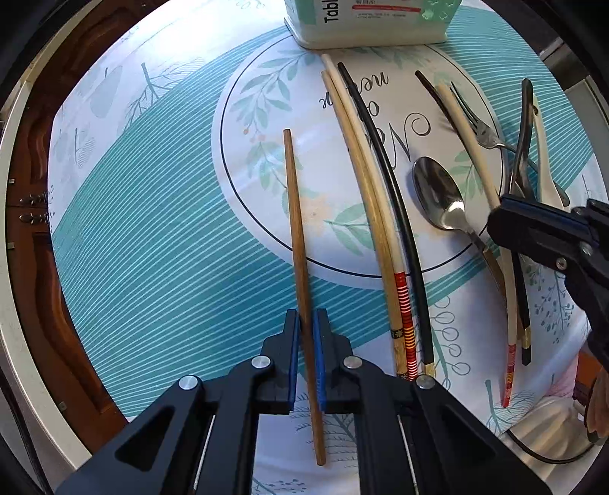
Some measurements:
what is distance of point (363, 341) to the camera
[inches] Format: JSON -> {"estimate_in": 5.5}
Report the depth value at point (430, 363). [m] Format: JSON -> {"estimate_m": 0.130}
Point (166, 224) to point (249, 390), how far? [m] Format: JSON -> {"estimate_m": 0.137}
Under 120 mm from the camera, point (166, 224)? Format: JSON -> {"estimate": false}
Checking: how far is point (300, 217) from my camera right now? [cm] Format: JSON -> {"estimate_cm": 14.0}
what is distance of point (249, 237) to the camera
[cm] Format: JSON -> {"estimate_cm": 14.6}
